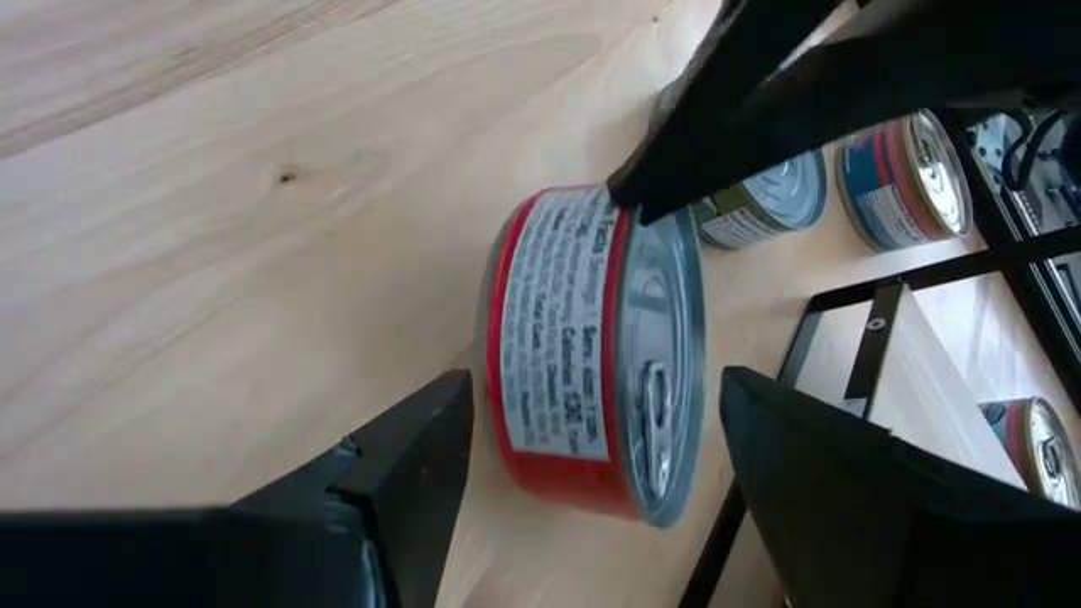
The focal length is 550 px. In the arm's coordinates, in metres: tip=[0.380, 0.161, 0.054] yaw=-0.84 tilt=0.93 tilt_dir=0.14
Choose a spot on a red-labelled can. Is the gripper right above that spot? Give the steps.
Red-labelled can: at (575, 353)
Where the gripper would land: (595, 398)
Error right in the image ≈ -0.007 m
Error up in the image ≈ 0.007 m
Image right, in the arm's axes = (cos(yaw), sin(yaw)) = (cos(-0.84), sin(-0.84)) = (0.667, -0.745)
Image up, in the arm's axes = (-sin(yaw), cos(yaw)) = (0.745, 0.667)
Move = error right * image right + error up * image up = -0.007 * (0.667, -0.745) + 0.007 * (0.745, 0.667) = (0.001, 0.010) m
Target = tip + move = (0.380, 0.161) + (0.001, 0.010) = (0.381, 0.171) m
Distance to move = sqrt(0.001^2 + 0.010^2) = 0.010 m
Lined up (within 0.02 m)? 0.010 < 0.02, so yes
